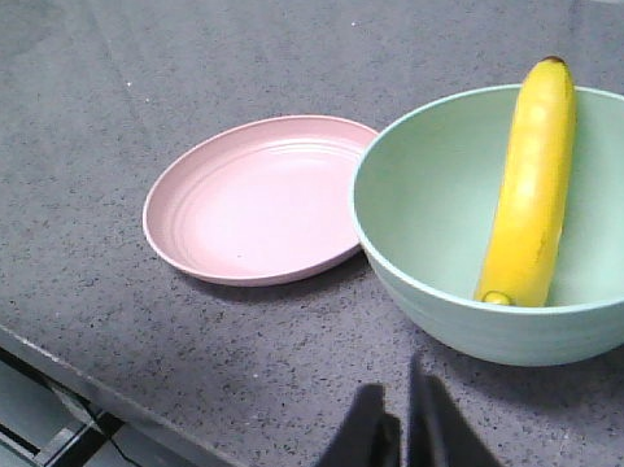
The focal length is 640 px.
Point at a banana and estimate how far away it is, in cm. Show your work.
Location: (518, 267)
Endpoints: (504, 176), (567, 189)
Size in pixels = √((567 - 504)² + (189 - 176)²) = 64 px
Actual size ≈ 3.7 cm
Depth = focal length × actual size / size in pixels = 640 × 3.7 / 64 = 37.0 cm
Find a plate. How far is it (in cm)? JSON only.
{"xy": [251, 209], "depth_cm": 50.3}
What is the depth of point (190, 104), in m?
0.648
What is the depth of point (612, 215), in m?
0.411
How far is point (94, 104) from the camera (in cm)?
66.6
